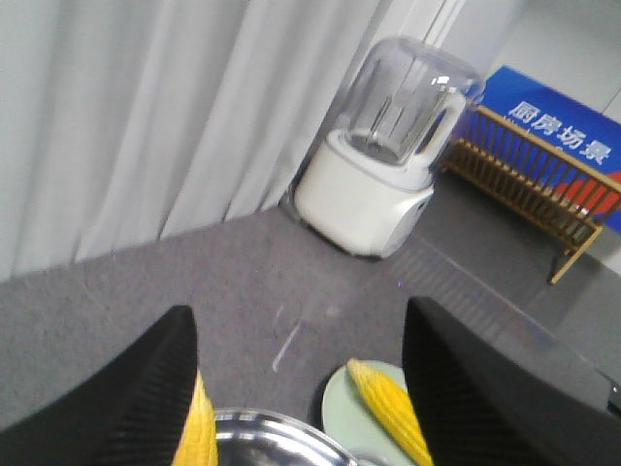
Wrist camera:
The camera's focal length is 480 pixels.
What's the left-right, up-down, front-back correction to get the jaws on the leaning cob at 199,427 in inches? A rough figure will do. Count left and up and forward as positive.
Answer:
[+2, -6, +5]
